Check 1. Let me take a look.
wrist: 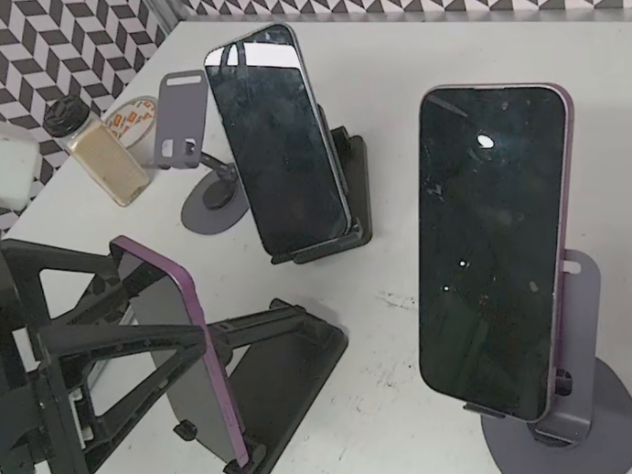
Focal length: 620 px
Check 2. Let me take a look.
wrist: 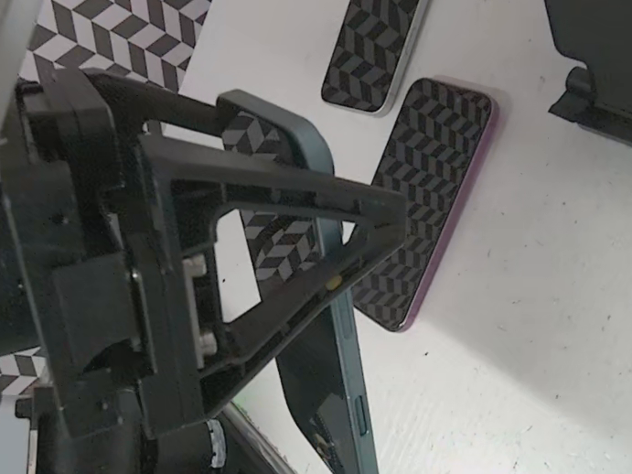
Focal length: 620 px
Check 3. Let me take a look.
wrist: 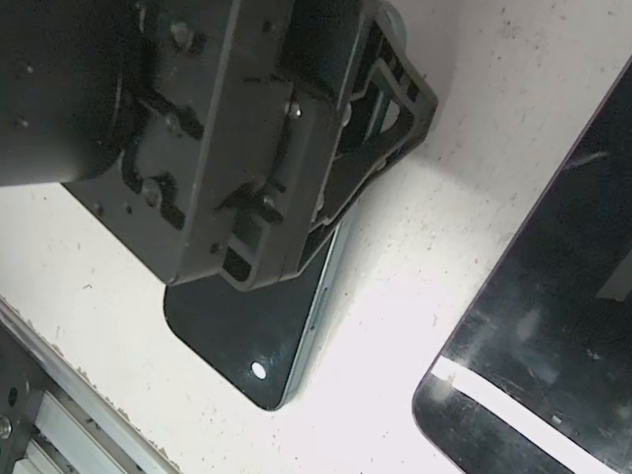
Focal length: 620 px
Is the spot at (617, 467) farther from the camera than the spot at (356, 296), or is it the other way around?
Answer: The spot at (356, 296).
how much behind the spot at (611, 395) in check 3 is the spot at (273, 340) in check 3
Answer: 2.3 inches.
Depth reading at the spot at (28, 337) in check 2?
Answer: 6.6 inches.
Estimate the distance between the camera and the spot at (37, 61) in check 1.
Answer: 29.1 inches.
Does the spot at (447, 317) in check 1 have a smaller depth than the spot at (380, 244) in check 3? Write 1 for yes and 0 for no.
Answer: 0
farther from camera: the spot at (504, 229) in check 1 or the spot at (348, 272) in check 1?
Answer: The spot at (348, 272) in check 1.
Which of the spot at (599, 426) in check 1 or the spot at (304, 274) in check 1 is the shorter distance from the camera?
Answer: The spot at (599, 426) in check 1.
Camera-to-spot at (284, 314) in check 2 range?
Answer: 6.7 inches.
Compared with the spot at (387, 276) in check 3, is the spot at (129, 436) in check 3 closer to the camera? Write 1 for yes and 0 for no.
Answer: 0
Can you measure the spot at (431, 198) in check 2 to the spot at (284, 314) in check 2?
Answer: 8.9 inches.
